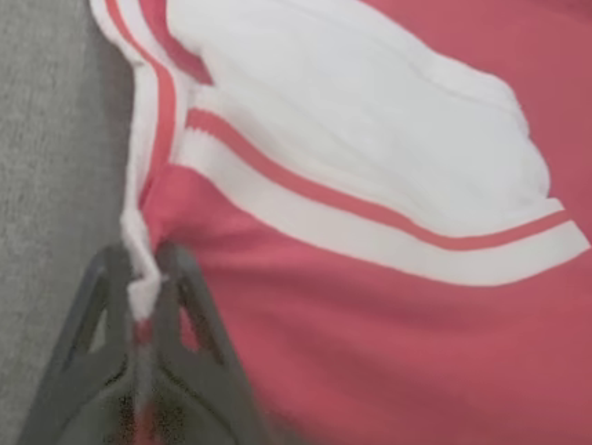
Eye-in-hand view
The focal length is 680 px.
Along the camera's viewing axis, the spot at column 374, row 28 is 237 millimeters out.
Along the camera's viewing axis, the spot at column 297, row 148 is 184 millimeters out.
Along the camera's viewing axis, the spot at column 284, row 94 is 195 millimeters out.
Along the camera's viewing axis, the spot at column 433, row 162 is 224 millimeters out.
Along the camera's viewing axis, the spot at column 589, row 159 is 290 millimeters out.
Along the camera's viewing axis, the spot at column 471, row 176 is 231 millimeters out.
